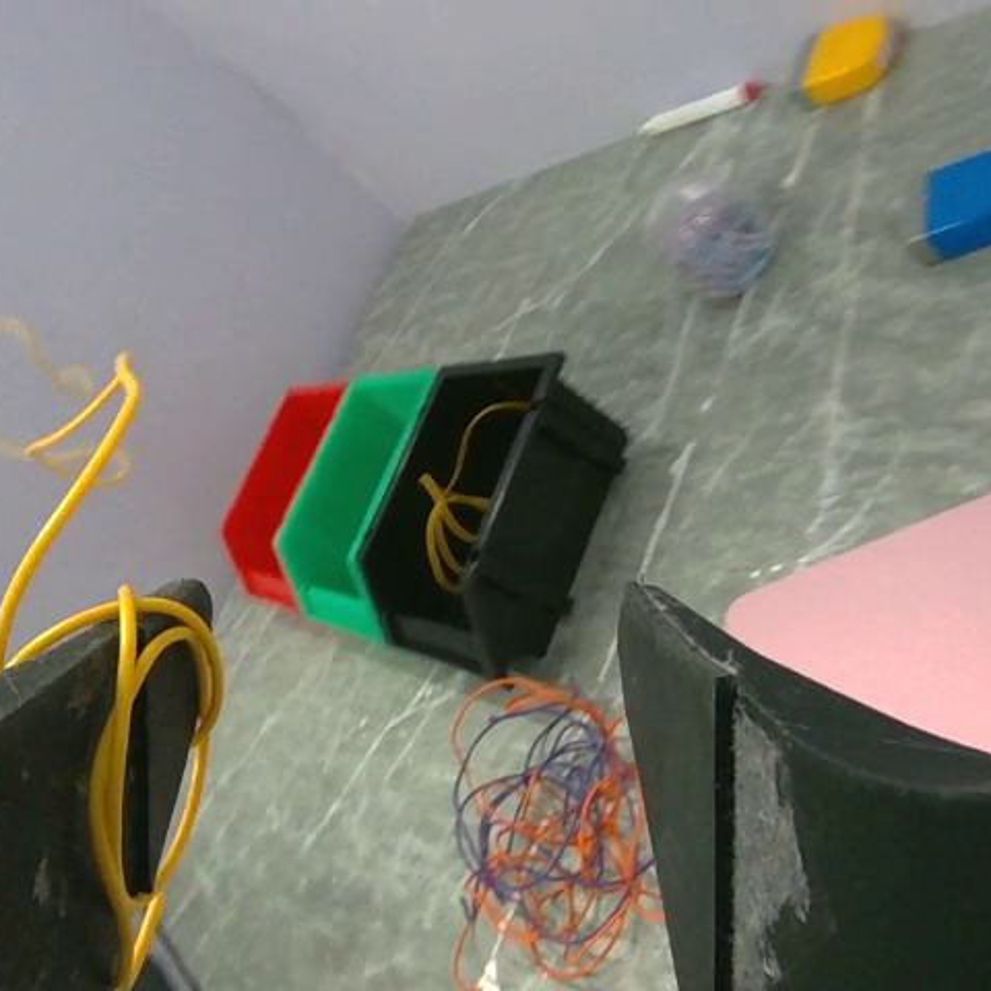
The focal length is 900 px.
**To push the blue eraser aside, should the gripper travel along the left or right part of the frame?**
right

**If the photo were rotated 180 degrees, which side would the blue eraser end up on, right or left?**
left

**Is it a mistake to try to cover the glossy black bin at column 544, row 463 with a cloth cut exactly to the outline of the blue eraser?**
yes

